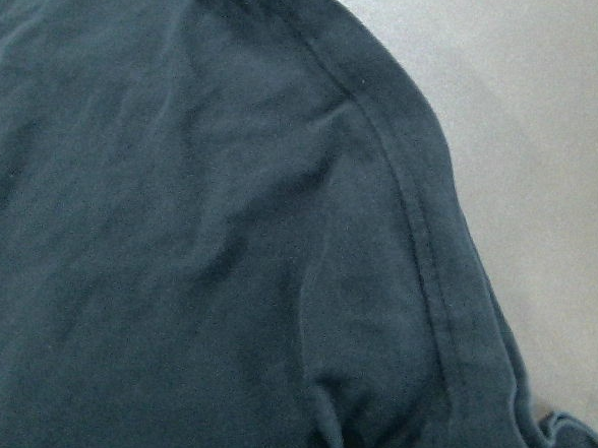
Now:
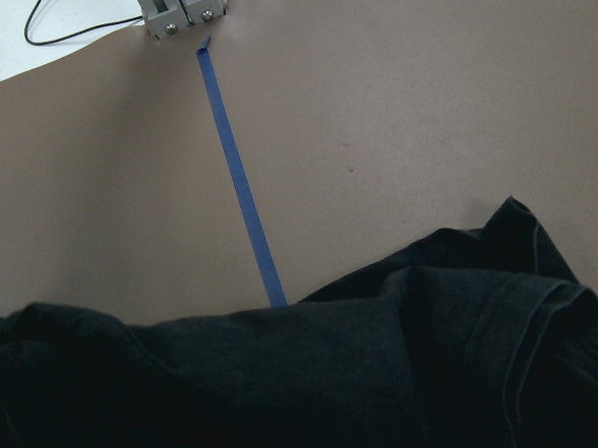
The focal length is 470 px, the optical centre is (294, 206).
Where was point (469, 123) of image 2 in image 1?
out of view
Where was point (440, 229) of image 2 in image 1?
out of view
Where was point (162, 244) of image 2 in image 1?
out of view
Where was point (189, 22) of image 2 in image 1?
out of view
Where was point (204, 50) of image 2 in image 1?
out of view
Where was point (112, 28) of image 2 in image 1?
out of view
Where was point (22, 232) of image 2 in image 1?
out of view
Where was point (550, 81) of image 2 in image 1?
out of view
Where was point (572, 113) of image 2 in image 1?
out of view
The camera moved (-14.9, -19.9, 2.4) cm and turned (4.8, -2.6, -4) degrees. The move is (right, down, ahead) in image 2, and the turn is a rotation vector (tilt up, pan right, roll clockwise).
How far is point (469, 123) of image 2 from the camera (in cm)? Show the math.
In image 1: out of view, so can't triangulate
Estimated depth ≈ 31.7 cm
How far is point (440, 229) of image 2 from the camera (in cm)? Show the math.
In image 1: out of view, so can't triangulate
Estimated depth ≈ 28.4 cm
